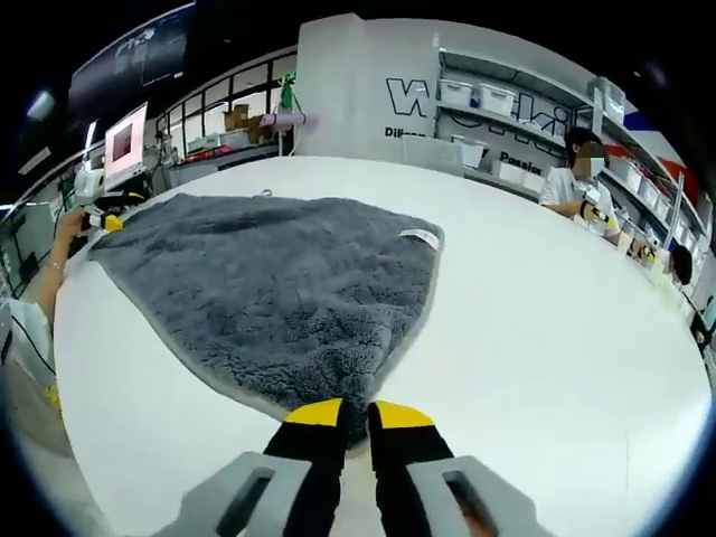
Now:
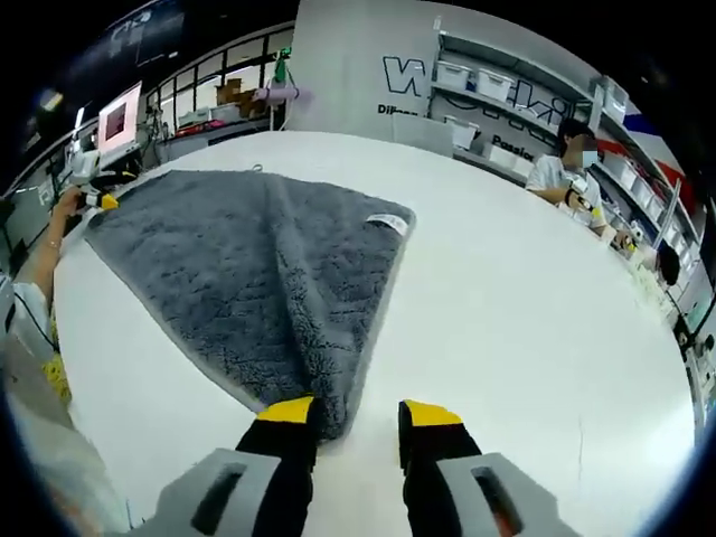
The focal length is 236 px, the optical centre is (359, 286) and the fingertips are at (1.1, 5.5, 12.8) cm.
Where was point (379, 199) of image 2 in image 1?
[406, 216]
